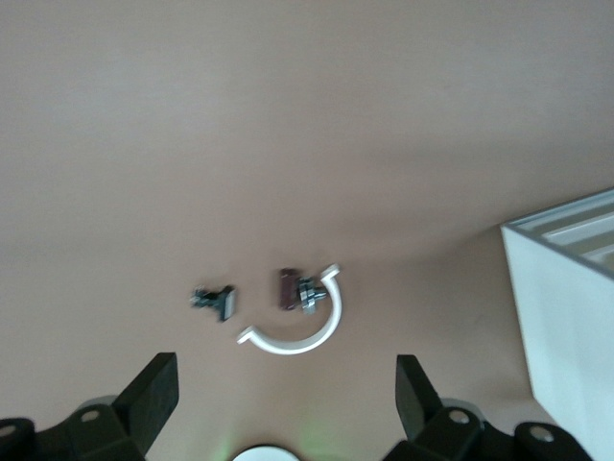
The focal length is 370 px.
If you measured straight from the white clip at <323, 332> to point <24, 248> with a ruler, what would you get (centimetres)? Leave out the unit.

48.1

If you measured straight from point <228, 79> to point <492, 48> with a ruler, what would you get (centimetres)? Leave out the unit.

36.8

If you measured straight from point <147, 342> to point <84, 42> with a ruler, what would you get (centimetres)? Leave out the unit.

45.1

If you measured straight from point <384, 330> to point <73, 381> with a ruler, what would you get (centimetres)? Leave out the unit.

53.7

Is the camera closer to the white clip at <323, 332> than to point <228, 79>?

No.

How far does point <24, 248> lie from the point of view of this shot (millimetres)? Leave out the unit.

560

